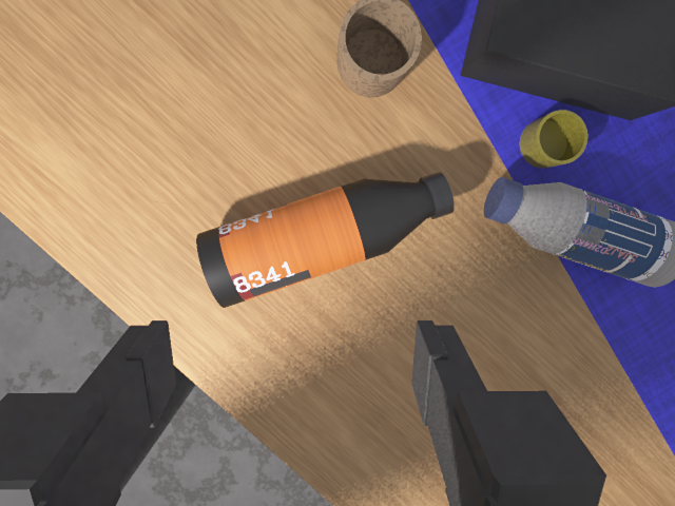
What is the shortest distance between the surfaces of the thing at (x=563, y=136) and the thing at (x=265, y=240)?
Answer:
7.2 cm
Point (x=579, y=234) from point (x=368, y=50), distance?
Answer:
19.2 cm
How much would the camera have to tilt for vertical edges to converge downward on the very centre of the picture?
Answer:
5 degrees
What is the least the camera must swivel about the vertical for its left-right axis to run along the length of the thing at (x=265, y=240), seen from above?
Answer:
18 degrees
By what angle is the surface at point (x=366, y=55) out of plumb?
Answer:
90 degrees
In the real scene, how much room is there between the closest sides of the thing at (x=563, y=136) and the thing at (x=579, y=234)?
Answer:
1.3 cm
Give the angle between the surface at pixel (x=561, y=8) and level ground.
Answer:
0 degrees
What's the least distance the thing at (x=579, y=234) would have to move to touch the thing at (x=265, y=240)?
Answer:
2.6 cm
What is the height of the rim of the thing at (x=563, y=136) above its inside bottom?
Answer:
2.2 cm
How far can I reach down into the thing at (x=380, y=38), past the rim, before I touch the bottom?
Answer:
3.9 cm
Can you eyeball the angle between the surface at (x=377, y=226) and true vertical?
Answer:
78 degrees
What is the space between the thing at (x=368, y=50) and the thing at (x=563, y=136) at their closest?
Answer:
9.7 cm
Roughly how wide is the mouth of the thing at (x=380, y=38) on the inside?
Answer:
4.5 cm
